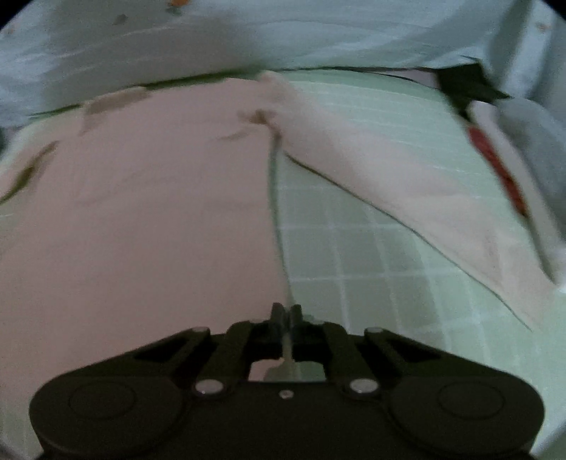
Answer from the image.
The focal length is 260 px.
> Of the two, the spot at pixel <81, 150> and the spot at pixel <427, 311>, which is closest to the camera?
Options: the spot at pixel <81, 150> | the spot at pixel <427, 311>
the spot at pixel <427, 311>
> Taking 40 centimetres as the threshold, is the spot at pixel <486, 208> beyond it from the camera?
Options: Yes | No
No
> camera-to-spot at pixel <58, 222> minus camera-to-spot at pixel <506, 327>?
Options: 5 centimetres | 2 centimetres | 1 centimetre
5 centimetres
